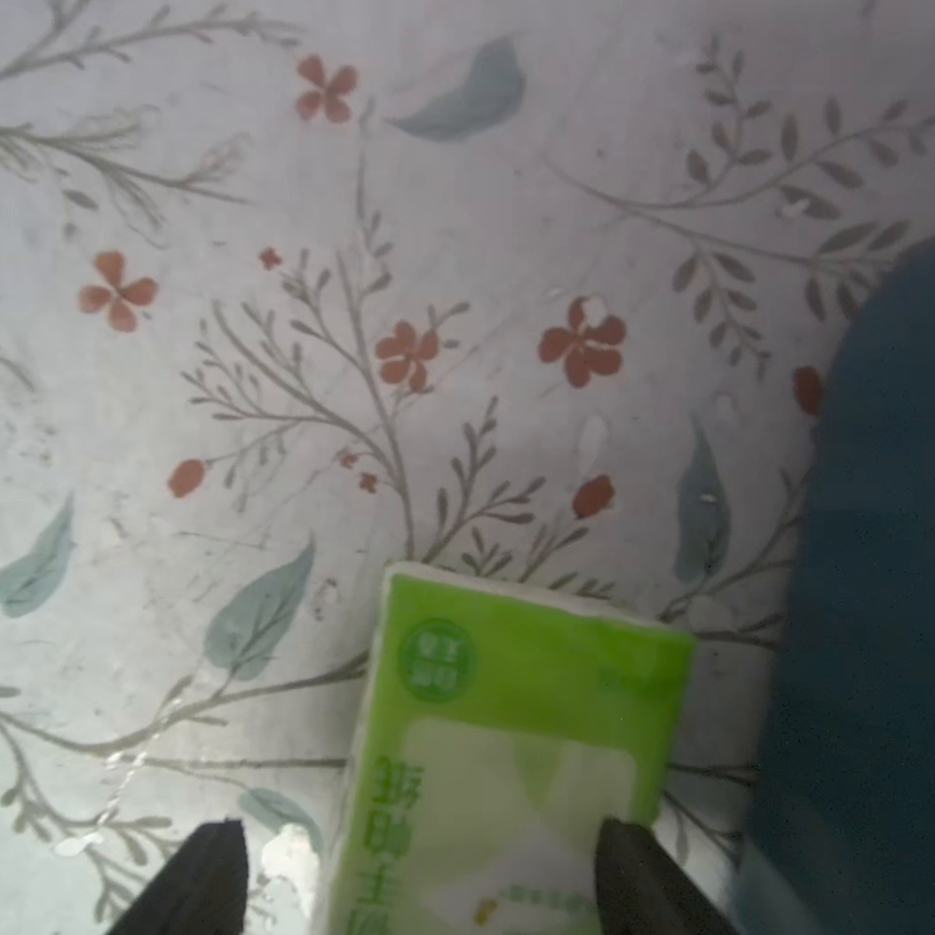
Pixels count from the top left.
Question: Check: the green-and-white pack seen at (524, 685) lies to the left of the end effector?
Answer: no

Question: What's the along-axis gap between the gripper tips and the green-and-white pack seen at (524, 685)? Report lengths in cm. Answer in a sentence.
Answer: Measured along the approach axis, the fingertips are short of the green-and-white pack seen at (524, 685) by 1.2 centimeters.

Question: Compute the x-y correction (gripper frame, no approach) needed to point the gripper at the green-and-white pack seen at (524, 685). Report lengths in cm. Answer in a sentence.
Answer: The in-plane displacement from the gripper axis to the green-and-white pack seen at (524, 685) amounts to 1.6 centimeters to the right and 2.3 centimeters up.

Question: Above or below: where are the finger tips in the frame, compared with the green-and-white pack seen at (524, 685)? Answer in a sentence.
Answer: In the frame, the finger tips are below the green-and-white pack seen at (524, 685).

